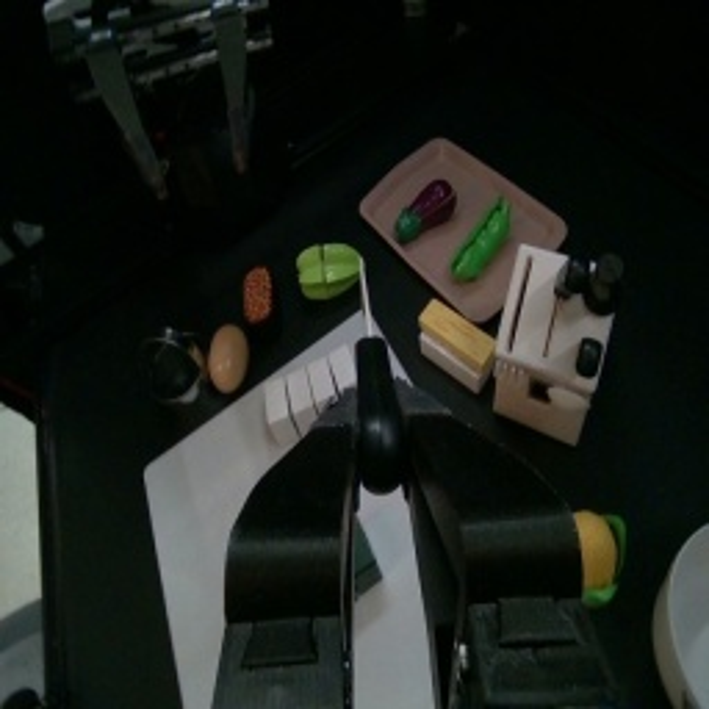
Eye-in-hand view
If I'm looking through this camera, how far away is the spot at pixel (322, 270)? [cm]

49.0 centimetres

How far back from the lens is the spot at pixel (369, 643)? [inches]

13.5 inches

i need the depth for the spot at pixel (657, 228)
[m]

0.466 metres

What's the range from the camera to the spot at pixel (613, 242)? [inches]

18.5 inches

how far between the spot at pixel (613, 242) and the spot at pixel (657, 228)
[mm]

47 millimetres

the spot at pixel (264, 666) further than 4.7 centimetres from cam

yes

